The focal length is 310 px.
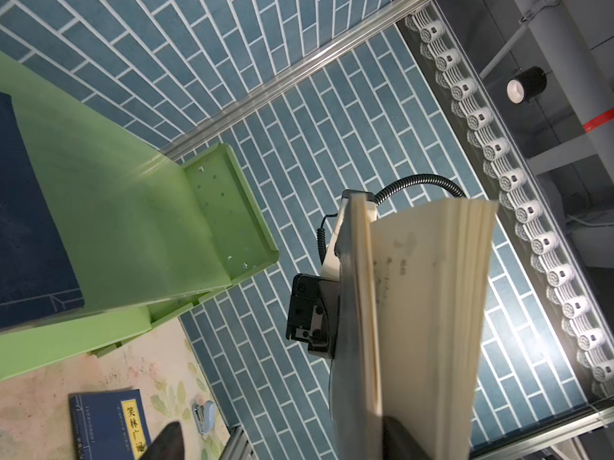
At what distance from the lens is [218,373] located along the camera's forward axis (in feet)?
2.795

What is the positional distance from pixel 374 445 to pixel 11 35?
61.1 centimetres

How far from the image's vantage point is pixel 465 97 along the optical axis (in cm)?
82.6

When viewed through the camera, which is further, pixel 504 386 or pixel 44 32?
pixel 504 386

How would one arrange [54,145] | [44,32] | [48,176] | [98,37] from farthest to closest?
1. [98,37]
2. [44,32]
3. [54,145]
4. [48,176]

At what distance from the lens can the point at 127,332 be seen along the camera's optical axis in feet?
1.390

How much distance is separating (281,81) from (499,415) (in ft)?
3.165

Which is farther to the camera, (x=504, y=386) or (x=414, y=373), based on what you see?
(x=504, y=386)

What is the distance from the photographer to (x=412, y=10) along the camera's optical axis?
84.4cm

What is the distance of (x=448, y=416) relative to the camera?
0.261 ft

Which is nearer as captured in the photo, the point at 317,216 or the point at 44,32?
the point at 44,32

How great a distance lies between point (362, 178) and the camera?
2.755ft

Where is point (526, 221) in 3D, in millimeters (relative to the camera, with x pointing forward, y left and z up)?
(797, -515, 15)

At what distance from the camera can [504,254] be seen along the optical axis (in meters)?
0.802

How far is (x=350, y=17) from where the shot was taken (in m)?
0.794

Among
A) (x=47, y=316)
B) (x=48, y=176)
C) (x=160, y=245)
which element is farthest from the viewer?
(x=160, y=245)

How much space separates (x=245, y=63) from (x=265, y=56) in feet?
0.171

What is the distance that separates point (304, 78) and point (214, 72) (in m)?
0.261

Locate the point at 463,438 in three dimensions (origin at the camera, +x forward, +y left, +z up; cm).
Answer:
(7.9, -3.9, -4.9)

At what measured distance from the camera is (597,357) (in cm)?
78.6

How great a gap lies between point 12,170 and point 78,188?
0.065m

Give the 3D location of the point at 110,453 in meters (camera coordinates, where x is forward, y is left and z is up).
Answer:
(0.422, 0.291, -0.308)

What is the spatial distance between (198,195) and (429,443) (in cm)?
47.3
